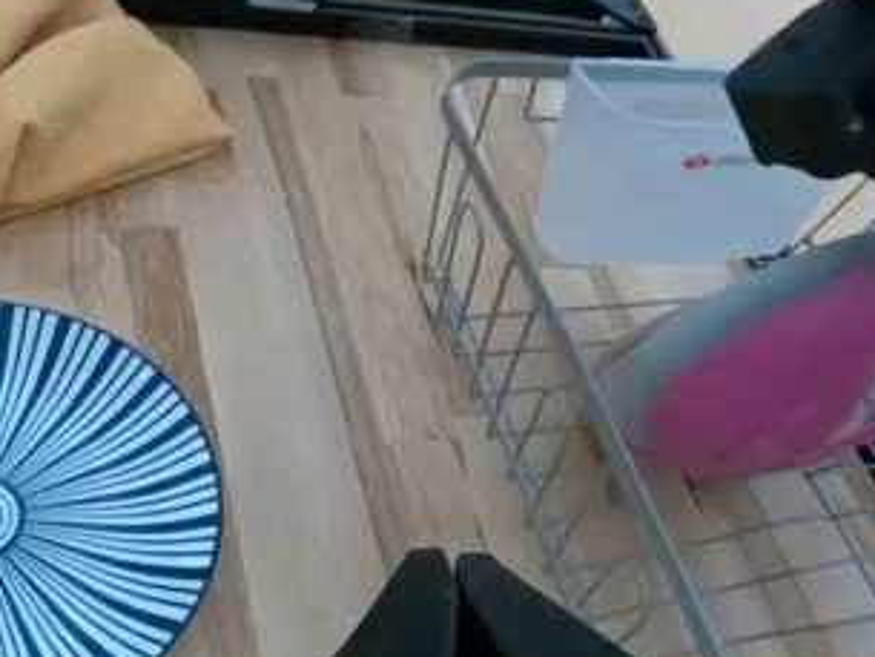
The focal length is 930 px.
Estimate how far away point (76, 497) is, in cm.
42.0
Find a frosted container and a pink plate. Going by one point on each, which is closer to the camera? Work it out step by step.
Frosted container: at (675, 159), depth ≈ 48.9 cm
Pink plate: at (847, 357), depth ≈ 38.7 cm
Depths: 38.7 < 48.9
Answer: pink plate
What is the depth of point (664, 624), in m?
0.484
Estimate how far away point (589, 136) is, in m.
0.482
